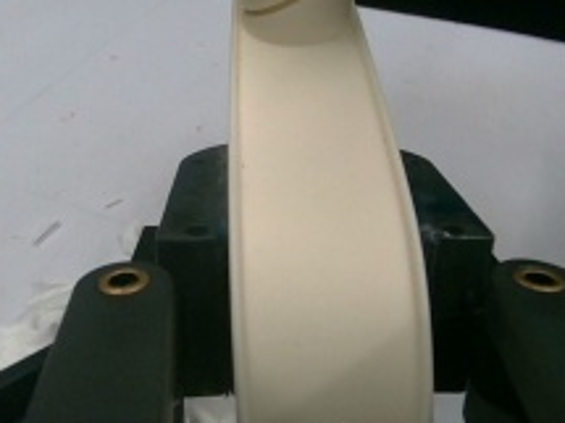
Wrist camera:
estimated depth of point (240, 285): 2.8 inches
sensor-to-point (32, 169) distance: 12.1 inches
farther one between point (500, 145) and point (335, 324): point (500, 145)
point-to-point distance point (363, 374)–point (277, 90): 1.9 inches
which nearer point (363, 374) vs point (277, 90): point (363, 374)
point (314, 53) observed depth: 3.8 inches
